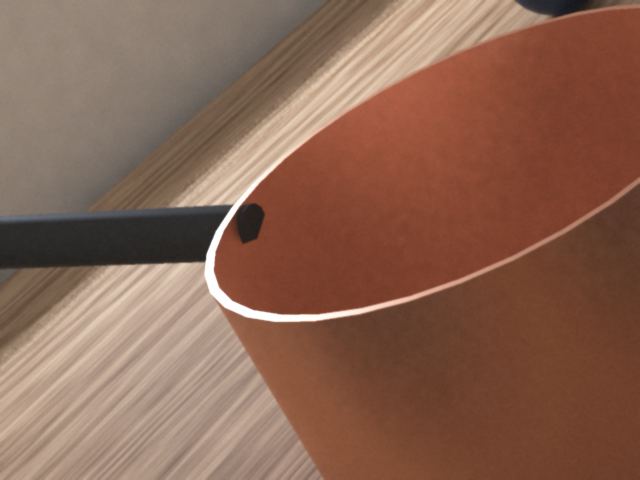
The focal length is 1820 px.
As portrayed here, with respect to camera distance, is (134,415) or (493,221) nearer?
(493,221)

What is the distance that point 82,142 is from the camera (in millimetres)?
1169

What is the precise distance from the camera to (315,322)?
0.571 meters

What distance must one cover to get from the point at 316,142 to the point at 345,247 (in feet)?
0.145

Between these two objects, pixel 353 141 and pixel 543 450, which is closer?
pixel 543 450

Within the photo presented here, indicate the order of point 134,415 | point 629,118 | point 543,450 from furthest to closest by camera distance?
1. point 134,415
2. point 629,118
3. point 543,450

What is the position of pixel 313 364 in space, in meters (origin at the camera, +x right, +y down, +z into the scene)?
(-0.002, 0.040, 0.586)

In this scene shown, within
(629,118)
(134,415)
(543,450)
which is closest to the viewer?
(543,450)

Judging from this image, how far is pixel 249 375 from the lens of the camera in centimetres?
83.3

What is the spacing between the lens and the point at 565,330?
55.5 cm

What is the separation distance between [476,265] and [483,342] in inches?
7.93

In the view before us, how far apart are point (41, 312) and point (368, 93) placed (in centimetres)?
23.6

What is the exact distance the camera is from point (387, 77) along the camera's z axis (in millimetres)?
1100

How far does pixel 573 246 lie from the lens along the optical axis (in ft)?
1.788

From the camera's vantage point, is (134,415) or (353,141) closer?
(353,141)

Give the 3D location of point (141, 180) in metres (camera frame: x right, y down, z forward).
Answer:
(-0.112, -0.037, 1.145)

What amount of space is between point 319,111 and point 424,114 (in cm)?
37.6

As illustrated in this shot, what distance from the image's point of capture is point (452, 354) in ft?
1.834

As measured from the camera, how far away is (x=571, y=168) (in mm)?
736

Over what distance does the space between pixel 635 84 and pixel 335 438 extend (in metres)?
0.195

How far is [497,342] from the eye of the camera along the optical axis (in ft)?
1.821

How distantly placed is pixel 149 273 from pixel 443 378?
457 millimetres

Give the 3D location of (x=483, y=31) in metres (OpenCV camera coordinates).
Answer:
(0.098, -0.125, 1.092)
